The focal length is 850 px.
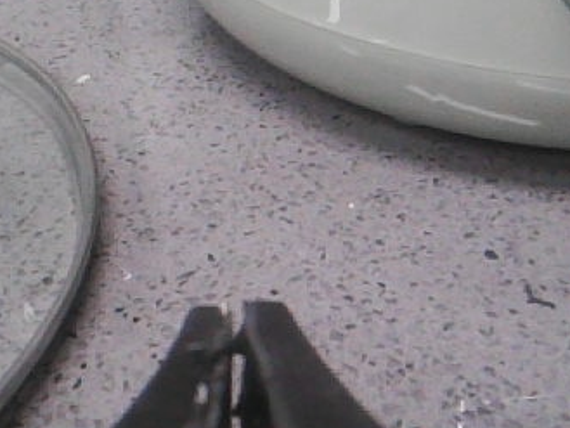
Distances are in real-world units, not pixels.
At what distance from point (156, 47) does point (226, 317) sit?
0.198 meters

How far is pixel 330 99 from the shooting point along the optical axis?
268 mm

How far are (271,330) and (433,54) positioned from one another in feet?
0.393

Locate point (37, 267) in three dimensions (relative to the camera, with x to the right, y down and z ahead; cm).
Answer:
(-5.9, 1.3, 20.1)

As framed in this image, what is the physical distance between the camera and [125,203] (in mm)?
222

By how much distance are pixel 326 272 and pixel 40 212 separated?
0.075 metres

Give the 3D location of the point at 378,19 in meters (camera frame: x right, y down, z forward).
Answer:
(0.023, -0.047, 0.206)

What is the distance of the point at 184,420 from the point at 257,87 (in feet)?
0.654

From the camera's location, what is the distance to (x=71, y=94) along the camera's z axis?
264 mm

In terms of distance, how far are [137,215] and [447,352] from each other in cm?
8.4

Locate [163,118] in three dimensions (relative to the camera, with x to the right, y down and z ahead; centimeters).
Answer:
(-3.7, -2.9, 25.5)

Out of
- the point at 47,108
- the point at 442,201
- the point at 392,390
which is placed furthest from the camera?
the point at 47,108

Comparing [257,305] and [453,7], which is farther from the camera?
[453,7]

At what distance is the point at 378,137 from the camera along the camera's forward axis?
0.825ft

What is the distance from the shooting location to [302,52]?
0.227 metres

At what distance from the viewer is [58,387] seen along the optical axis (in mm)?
174

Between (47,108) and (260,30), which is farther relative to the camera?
(47,108)

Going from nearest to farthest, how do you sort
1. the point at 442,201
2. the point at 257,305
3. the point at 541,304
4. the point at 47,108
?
the point at 257,305
the point at 541,304
the point at 442,201
the point at 47,108

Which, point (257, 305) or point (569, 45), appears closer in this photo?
point (257, 305)

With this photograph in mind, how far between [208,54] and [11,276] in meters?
0.120

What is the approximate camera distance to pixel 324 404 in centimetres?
8.6

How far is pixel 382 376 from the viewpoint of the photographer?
18.1cm

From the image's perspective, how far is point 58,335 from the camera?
0.185 meters
